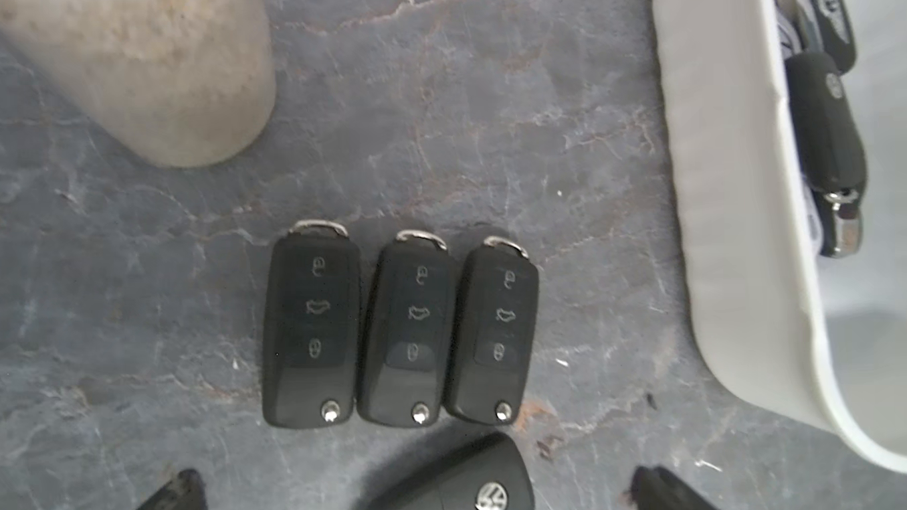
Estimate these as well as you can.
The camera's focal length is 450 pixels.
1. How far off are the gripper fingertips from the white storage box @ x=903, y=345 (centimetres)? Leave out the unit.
29.5
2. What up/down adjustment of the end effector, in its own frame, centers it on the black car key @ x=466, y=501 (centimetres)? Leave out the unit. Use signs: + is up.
-6.9
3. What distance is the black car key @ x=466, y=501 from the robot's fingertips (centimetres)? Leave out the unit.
8.4
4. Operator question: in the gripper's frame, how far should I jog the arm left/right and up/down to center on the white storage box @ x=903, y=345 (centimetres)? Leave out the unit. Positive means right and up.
(25.8, -6.9)
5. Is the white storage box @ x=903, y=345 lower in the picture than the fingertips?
no
